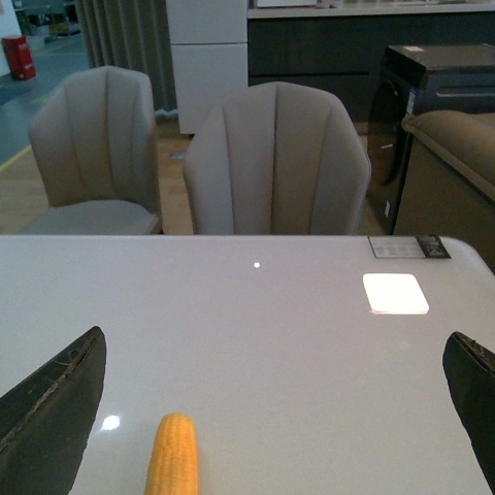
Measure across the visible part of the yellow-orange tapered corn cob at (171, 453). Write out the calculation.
True span ≈ 4.2 cm
Edges: (152, 453), (197, 453)
Span in the image = 197 − 152 = 45 px
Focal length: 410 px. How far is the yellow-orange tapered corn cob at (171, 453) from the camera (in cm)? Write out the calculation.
Distance = focal length × true span / span in the image = 410 × 4.2 / 45 = 38.3 cm
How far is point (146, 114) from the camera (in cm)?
130.3
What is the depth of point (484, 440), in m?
0.085
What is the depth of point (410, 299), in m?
0.646
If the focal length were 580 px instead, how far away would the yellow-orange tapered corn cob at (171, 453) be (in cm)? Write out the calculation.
Distance = focal length × true span / span in the image = 580 × 4.2 / 45 = 54.1 cm
